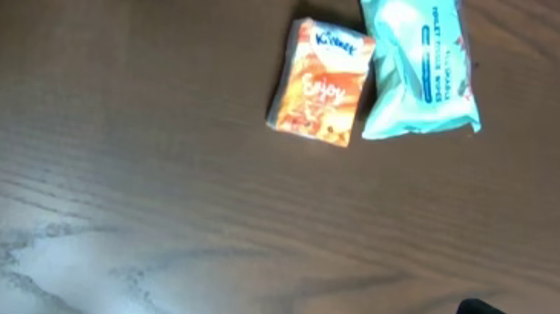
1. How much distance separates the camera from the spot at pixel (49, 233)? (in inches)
The camera is 12.2 in from the spot at pixel (49, 233).
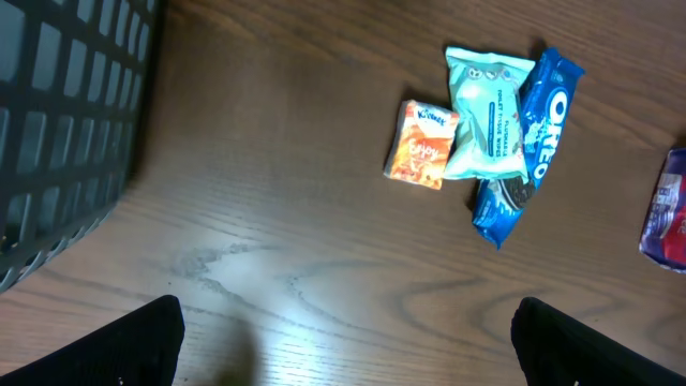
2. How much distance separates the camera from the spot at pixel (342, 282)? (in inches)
The camera is 13.8 in from the spot at pixel (342, 282).
